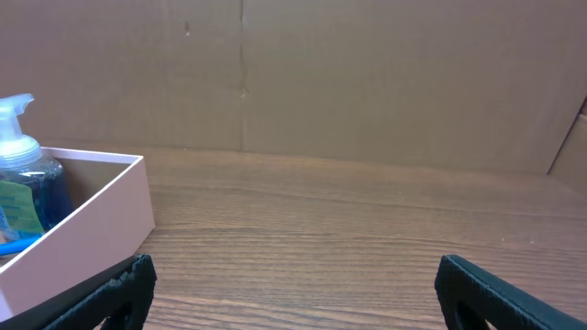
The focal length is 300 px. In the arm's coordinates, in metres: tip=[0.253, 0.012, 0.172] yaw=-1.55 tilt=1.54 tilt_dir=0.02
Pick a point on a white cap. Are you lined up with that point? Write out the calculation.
White cap: pixel (21, 152)
Spot straight below the gripper: below the image
Error right in the image: about -0.268 m
Error up in the image: about 0.200 m
Image right, in the arm's axes = (cos(yaw), sin(yaw)) = (cos(-1.55), sin(-1.55)) = (0.021, -1.000)
Image up, in the arm's axes = (-sin(yaw), cos(yaw)) = (1.000, 0.021)
Move = error right * image right + error up * image up = -0.268 * (0.021, -1.000) + 0.200 * (1.000, 0.021) = (0.194, 0.272) m
Target = tip + move = (0.253, 0.012) + (0.194, 0.272) = (0.447, 0.284) m
Distance to move = sqrt(0.194^2 + 0.272^2) = 0.334 m
Lined up (within 0.02 m)? 0.334 >= 0.02, so no
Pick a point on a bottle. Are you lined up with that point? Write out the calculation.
Bottle: pixel (35, 202)
Spot straight below the gripper: below the image
Error right in the image: about -0.261 m
Error up in the image: about 0.188 m
Image right, in the arm's axes = (cos(yaw), sin(yaw)) = (cos(-1.55), sin(-1.55)) = (0.021, -1.000)
Image up, in the arm's axes = (-sin(yaw), cos(yaw)) = (1.000, 0.021)
Move = error right * image right + error up * image up = -0.261 * (0.021, -1.000) + 0.188 * (1.000, 0.021) = (0.183, 0.265) m
Target = tip + move = (0.253, 0.012) + (0.183, 0.265) = (0.436, 0.277) m
Distance to move = sqrt(0.183^2 + 0.265^2) = 0.322 m
Lined up (within 0.02 m)? 0.322 >= 0.02, so no
